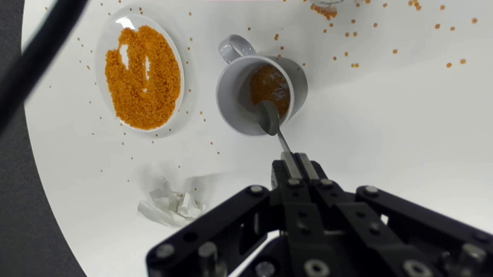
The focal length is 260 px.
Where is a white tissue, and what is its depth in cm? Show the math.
Pixel: (173, 210)
Endpoints: (167, 226), (174, 191)
Apparent size = √((174 − 167)² + (226 − 191)²) = 36 px
True size ≈ 6.2 cm
Depth = focal length × true size ÷ apparent size = 260 × 6.2 ÷ 36 = 44.8 cm
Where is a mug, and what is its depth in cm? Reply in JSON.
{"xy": [245, 62], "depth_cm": 28.6}
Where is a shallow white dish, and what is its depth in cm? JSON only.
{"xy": [131, 21], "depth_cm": 42.0}
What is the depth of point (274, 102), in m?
0.367
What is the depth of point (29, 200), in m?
2.161
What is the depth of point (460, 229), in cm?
9.4
